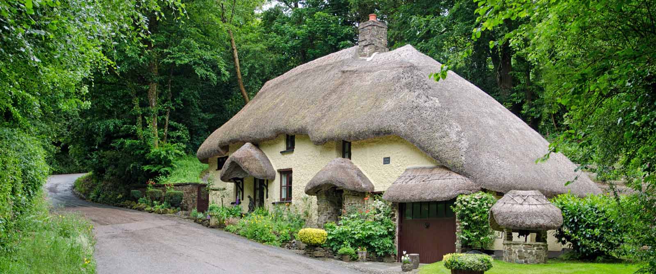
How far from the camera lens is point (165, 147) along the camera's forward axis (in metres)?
27.4

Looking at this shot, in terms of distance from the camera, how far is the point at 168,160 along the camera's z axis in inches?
1088

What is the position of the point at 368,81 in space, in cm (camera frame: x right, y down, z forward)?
(152, -208, 2042)

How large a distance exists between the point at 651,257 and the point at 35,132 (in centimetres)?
1352

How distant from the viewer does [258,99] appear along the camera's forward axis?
85.7ft

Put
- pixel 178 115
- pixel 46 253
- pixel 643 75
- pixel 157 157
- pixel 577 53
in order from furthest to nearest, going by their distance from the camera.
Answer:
pixel 178 115
pixel 157 157
pixel 46 253
pixel 577 53
pixel 643 75

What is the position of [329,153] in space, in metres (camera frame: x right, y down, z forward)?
(0.04, 0.62, 19.88)

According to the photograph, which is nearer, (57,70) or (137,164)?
(57,70)

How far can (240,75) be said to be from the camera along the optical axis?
32625 mm

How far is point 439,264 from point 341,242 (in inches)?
125

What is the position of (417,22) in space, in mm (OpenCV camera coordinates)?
(4465, -5655, 26938)

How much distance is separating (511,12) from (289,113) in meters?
15.0

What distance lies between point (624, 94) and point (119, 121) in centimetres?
2518

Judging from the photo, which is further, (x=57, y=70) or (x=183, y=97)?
(x=183, y=97)

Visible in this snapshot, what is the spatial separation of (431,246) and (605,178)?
825 cm

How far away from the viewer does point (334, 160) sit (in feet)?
61.8

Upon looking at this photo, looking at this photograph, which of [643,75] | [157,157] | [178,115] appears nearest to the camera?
[643,75]

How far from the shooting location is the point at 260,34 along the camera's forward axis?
122ft

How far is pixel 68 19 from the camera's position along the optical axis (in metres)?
8.52

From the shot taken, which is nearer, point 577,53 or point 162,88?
point 577,53

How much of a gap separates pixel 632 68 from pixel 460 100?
39.9 ft

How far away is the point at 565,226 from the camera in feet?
47.8

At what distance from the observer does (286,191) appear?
2167 centimetres
